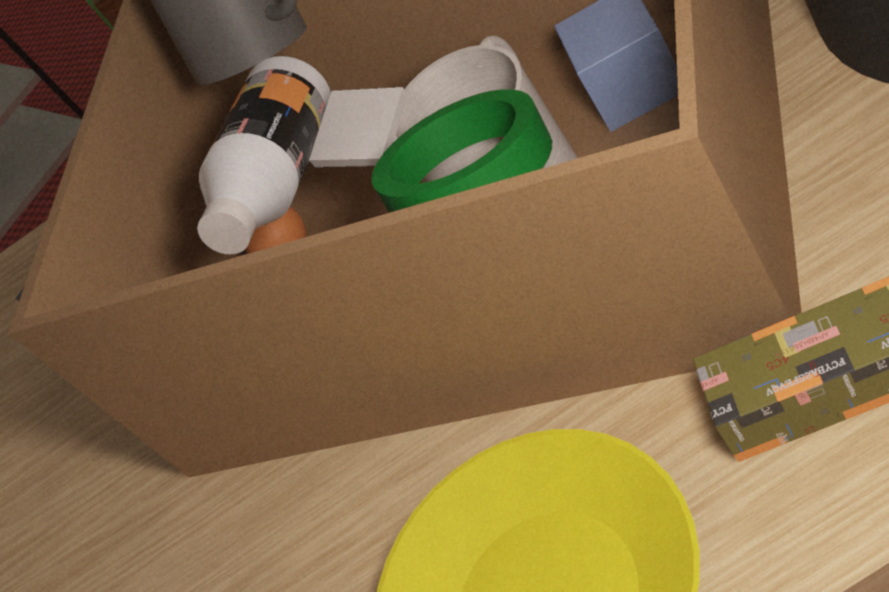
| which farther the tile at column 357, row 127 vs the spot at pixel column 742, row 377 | tile at column 357, row 127 |
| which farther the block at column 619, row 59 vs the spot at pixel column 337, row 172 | spot at pixel column 337, row 172 |
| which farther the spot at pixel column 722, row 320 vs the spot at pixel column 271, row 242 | spot at pixel column 271, row 242 |
